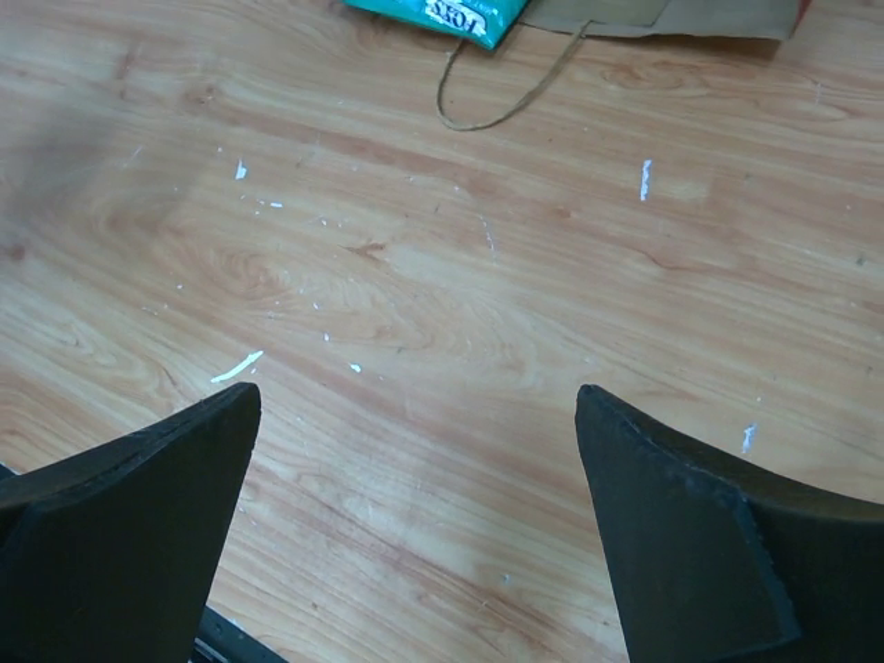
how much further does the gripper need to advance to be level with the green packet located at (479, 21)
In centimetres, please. About 27.8 centimetres.
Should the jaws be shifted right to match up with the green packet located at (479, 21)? Yes.
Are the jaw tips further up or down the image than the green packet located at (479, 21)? Down.
